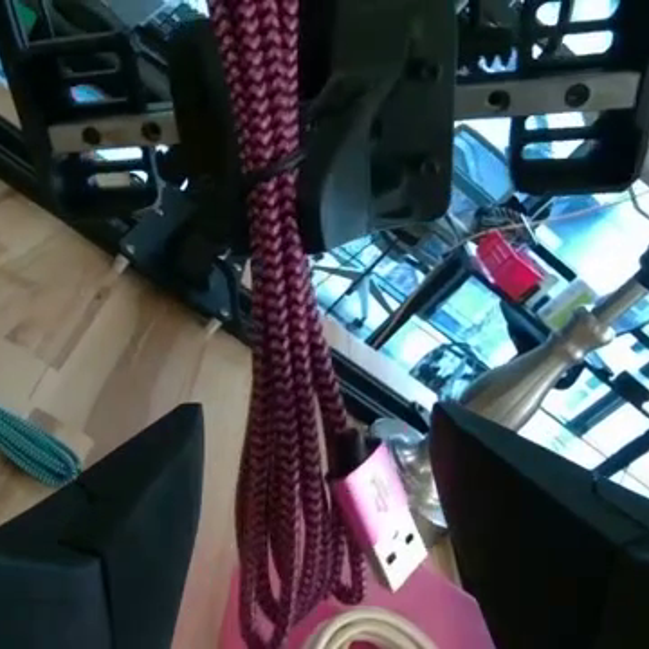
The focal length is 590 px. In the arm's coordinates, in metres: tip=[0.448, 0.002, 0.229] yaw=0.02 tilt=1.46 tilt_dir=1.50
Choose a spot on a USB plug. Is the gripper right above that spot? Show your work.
USB plug: at (383, 511)
Spot straight below the gripper: (306, 447)
Offset right in the picture ~ 0.022 m
Offset up in the picture ~ -0.001 m
Picture right, in the arm's axes = (cos(yaw), sin(yaw)) = (cos(0.02), sin(0.02)) = (1.000, 0.020)
Picture up, in the arm's axes = (-sin(yaw), cos(yaw)) = (-0.020, 1.000)
Move = offset right * picture right + offset up * picture up = 0.022 * (1.000, 0.020) + (-0.001) * (-0.020, 1.000) = (0.022, -0.001) m
Goal = tip + move = (0.448, 0.002) + (0.022, -0.001) = (0.470, 0.001) m
Length of the move = sqrt(0.022**2 + (-0.001)**2) = 0.022 m
Lined up (within 0.02 m)? 0.022 >= 0.02, so no
